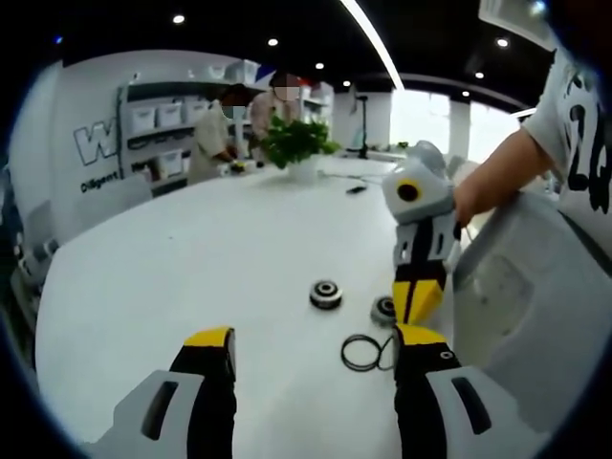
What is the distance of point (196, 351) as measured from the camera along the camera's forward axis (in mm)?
69

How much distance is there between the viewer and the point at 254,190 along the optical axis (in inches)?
30.47

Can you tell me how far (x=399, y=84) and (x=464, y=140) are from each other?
2052 millimetres

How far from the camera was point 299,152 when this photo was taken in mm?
807

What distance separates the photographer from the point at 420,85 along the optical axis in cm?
343.4

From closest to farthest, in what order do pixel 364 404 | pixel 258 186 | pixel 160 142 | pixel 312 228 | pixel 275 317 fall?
pixel 364 404
pixel 275 317
pixel 312 228
pixel 258 186
pixel 160 142

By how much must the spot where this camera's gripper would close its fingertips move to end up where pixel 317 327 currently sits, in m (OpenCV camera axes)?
(0.004, 0.049, 0.107)

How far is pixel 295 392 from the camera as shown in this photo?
14.9 cm

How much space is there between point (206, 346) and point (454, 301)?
0.317 metres

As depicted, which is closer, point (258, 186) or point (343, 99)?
point (258, 186)

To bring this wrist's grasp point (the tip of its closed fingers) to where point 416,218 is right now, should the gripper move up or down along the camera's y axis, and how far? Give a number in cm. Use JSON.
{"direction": "up", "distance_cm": 7.8}

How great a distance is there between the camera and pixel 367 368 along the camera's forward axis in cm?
16.9

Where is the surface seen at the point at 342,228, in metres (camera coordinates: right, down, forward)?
(0.071, -0.017, 0.463)

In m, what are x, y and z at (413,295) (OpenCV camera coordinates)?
(0.091, 0.054, 0.161)

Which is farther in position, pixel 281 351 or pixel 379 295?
pixel 379 295

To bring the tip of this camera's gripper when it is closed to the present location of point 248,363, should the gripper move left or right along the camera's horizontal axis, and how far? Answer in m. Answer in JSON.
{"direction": "left", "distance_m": 0.069}

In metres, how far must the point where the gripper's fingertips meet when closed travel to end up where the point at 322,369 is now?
0.096

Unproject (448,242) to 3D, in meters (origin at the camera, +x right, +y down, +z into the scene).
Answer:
(0.134, 0.007, 0.167)

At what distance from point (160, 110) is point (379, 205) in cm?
219.2

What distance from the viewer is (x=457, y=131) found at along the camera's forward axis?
348.0 centimetres

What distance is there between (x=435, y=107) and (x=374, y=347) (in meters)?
5.465

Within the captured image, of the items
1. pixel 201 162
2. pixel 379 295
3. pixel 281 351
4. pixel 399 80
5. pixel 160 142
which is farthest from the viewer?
pixel 399 80

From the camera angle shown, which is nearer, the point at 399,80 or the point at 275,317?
the point at 275,317

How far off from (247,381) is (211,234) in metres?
0.359

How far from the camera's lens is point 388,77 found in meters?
3.544

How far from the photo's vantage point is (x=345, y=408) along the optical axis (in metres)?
0.132

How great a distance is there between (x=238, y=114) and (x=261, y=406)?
2666mm
